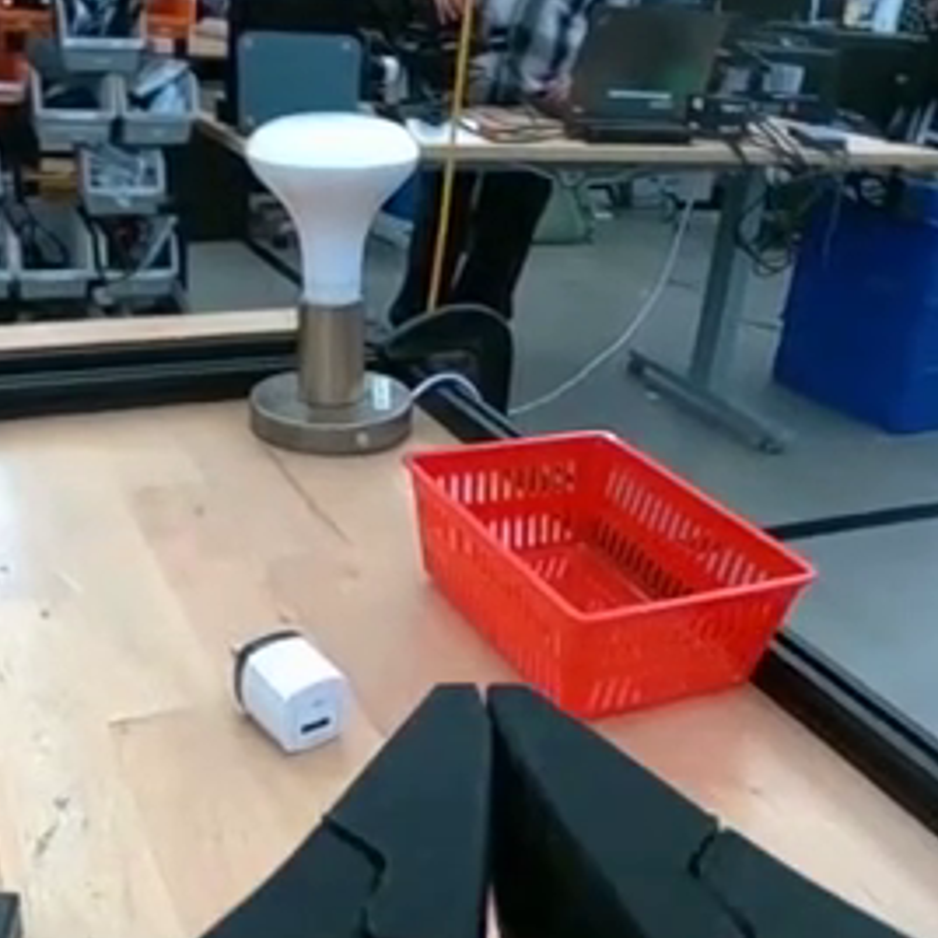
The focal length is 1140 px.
**Question:** Suppose a robot must pull the white charger, not push it, so it lines up with the image centre. Which side of the white charger should the gripper hold, right or left?
**Answer:** Right

**Question:** To set a sponge in the opposite half of the image from the white charger, should the robot put it in the right or left half?
**Answer:** Right

